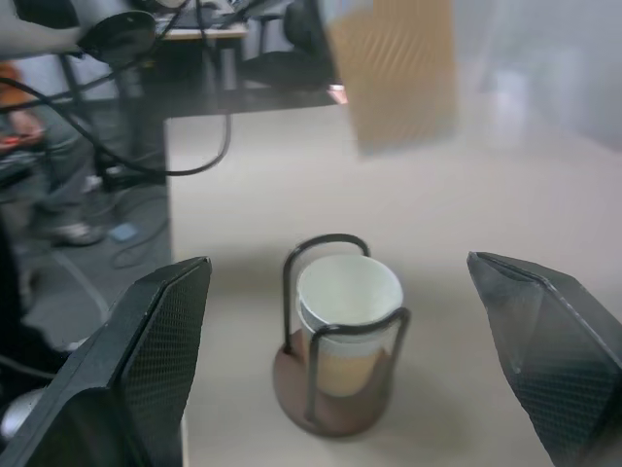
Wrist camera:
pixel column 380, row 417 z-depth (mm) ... 301
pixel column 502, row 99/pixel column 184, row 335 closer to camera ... pixel column 184, row 335
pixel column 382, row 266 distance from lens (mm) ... 270
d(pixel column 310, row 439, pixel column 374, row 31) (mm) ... 273
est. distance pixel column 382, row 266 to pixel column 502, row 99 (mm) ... 797
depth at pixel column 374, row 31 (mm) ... 176
